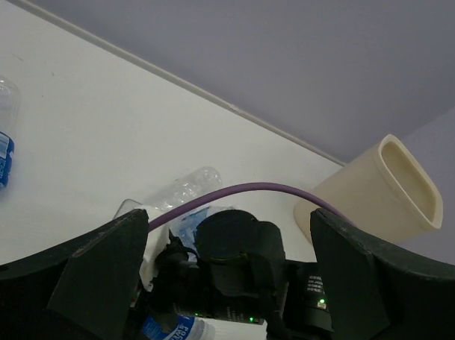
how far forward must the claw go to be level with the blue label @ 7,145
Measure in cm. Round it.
19
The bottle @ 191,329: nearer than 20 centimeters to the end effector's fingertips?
no
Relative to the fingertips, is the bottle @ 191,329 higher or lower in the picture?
lower
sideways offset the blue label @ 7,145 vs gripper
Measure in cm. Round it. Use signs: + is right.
-29
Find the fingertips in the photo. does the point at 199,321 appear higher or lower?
lower
